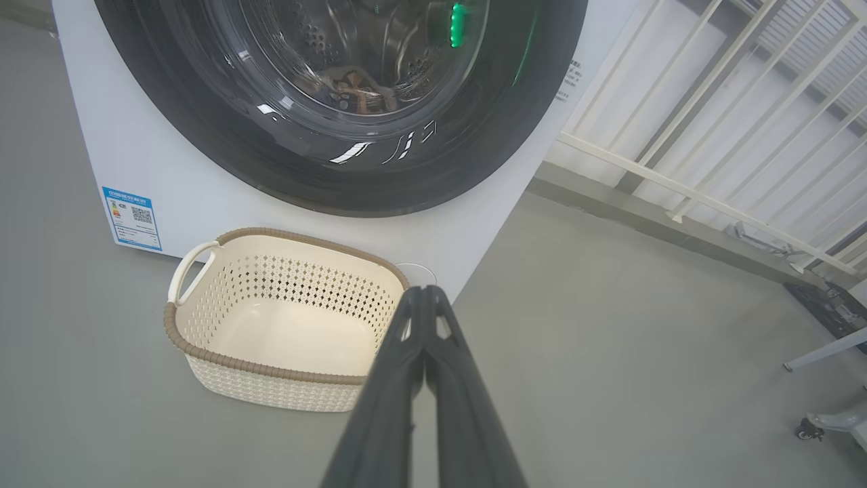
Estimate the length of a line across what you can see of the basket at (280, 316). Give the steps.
Actual size ≈ 22.7 cm
Opposite edges: (259, 403), (301, 235)
Apparent size = √((301 - 259)² + (403 - 235)²) = 173 px
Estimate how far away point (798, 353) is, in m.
1.131
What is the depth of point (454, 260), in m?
0.555
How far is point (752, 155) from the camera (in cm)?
137.6
